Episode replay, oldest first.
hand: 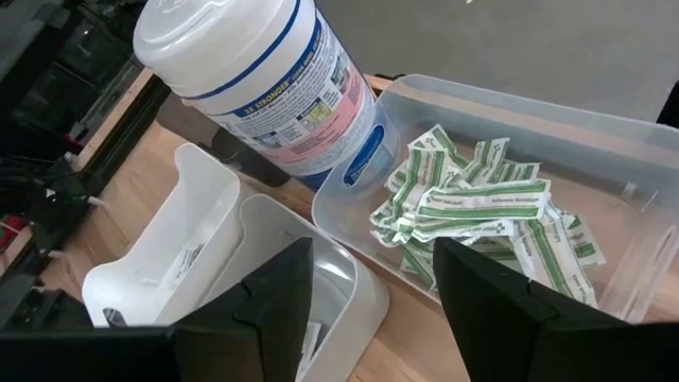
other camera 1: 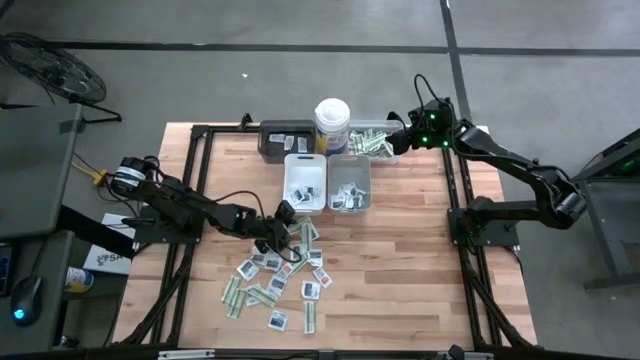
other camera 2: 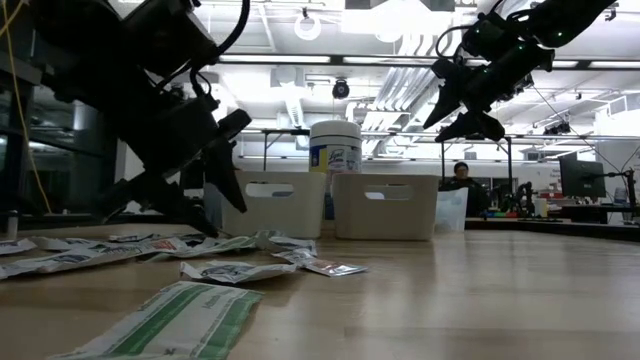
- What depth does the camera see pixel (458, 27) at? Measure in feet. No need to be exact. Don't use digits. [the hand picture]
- Five feet
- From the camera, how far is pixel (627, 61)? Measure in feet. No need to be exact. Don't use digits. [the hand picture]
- Four feet
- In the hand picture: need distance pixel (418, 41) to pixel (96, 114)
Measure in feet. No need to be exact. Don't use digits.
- Nine feet
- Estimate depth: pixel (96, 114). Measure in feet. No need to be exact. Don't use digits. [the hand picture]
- Ten feet
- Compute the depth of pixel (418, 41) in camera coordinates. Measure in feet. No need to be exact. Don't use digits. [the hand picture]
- Five feet
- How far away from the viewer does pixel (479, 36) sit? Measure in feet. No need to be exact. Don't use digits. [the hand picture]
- Five feet
